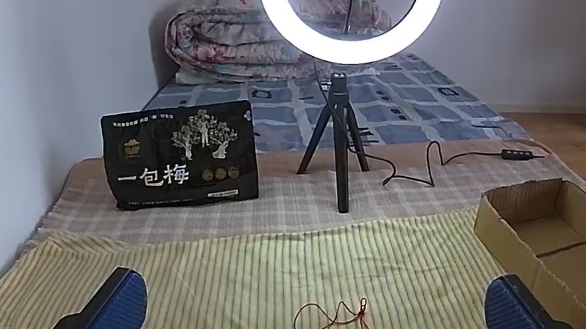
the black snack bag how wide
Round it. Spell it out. fifteen centimetres
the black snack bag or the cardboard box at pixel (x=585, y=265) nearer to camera the cardboard box
